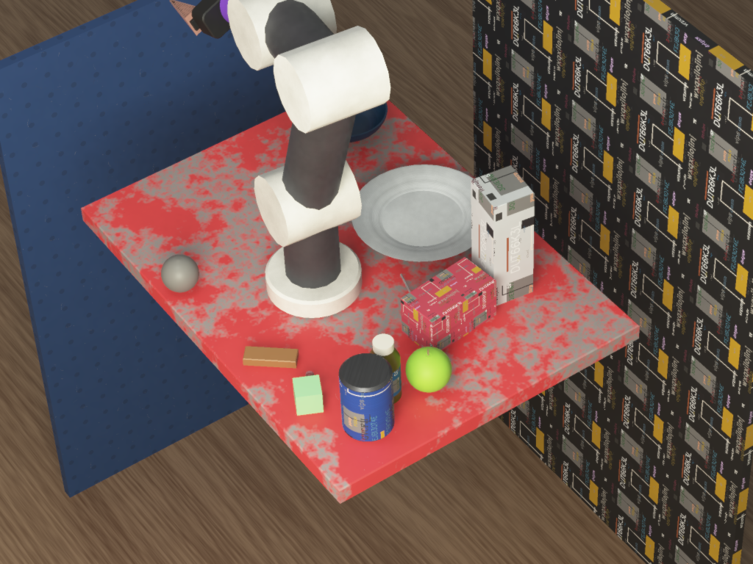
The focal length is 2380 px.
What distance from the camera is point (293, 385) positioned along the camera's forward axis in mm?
3352

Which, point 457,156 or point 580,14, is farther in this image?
point 457,156

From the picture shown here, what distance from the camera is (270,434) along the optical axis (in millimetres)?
4590

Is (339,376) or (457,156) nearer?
(339,376)

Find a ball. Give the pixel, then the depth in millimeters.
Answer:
[179, 273], 3505 millimeters

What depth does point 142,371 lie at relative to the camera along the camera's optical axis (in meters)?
4.405

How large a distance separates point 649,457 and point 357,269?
0.863 meters

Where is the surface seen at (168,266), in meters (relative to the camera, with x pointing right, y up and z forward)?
(-0.308, 0.023, 3.513)

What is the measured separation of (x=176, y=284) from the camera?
351.1cm

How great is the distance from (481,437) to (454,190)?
100.0 cm

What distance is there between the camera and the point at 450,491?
4471 millimetres

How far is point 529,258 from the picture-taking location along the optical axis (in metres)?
3.466

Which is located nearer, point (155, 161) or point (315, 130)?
point (315, 130)

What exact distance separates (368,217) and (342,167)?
13.11 inches

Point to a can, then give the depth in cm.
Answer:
(366, 396), 325.1 cm

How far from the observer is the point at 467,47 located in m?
5.404

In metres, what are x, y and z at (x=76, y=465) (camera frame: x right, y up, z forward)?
(-0.562, -0.344, 4.450)

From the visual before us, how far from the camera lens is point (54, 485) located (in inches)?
177.81

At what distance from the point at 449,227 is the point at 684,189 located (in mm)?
367
